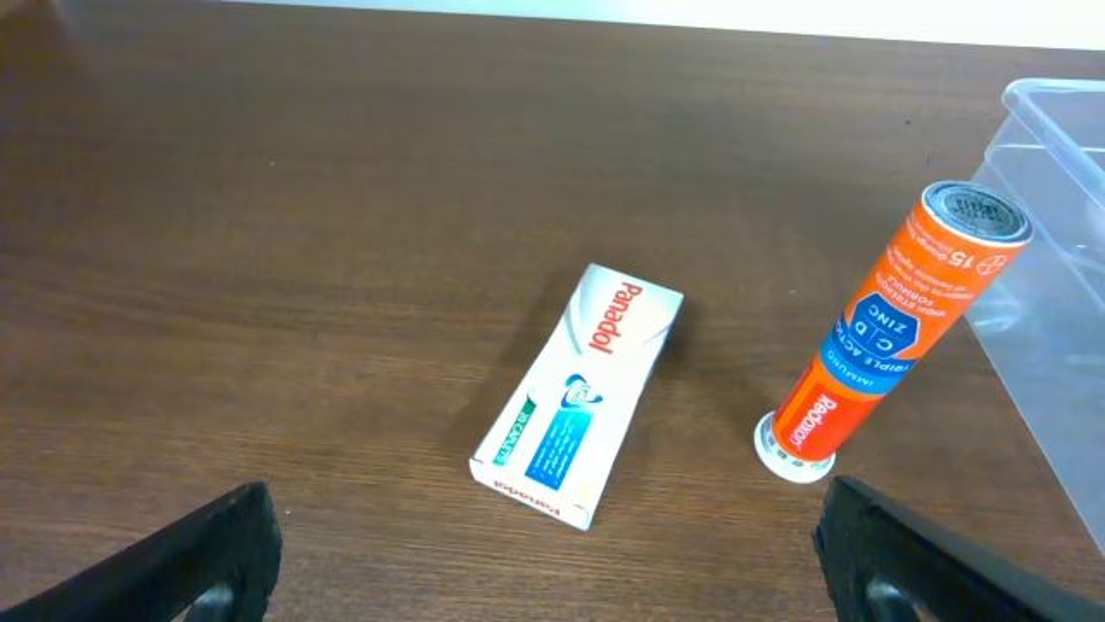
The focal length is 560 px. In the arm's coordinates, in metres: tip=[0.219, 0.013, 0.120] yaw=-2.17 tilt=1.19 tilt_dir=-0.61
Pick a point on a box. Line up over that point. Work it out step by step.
Box: at (579, 398)
Spot straight below the gripper: below the picture
Error right in the picture ≈ 0.013 m
Error up in the picture ≈ 0.090 m
Picture right, in the arm's axes = (cos(yaw), sin(yaw)) = (cos(-2.17), sin(-2.17)) = (-0.564, -0.826)
Picture up, in the arm's axes = (-sin(yaw), cos(yaw)) = (0.826, -0.564)
Move = error right × picture right + error up × picture up = 0.013 × (-0.564, -0.826) + 0.090 × (0.826, -0.564) = (0.067, -0.061) m
Target = tip + move = (0.219, 0.013) + (0.067, -0.061) = (0.286, -0.048) m
Length of the move = √(0.067² + (-0.061)²) = 0.091 m
Lined up to begin with (within 0.02 m)? 0.091 ≥ 0.02, so no
